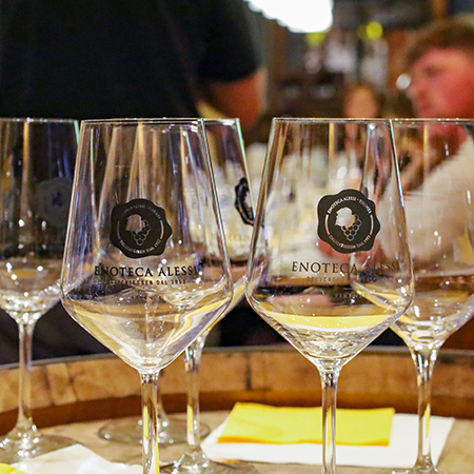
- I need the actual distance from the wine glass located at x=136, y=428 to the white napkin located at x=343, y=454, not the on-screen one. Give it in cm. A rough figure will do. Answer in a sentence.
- The distance of the wine glass located at x=136, y=428 from the white napkin located at x=343, y=454 is about 16 cm.
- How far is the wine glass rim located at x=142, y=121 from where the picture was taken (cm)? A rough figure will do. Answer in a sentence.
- The wine glass rim located at x=142, y=121 is at a depth of 77 cm.
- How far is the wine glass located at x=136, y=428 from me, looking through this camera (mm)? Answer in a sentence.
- From where the picture was taken, the wine glass located at x=136, y=428 is about 994 mm away.
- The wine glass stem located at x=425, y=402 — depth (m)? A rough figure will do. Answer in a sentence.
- The camera sees the wine glass stem located at x=425, y=402 at a depth of 0.90 m.
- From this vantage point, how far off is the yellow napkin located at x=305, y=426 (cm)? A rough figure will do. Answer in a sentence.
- Seen from the camera, the yellow napkin located at x=305, y=426 lies at a depth of 98 cm.
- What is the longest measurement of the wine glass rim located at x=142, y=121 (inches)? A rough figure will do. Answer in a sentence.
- The longest visible dimension of the wine glass rim located at x=142, y=121 is 3 in.
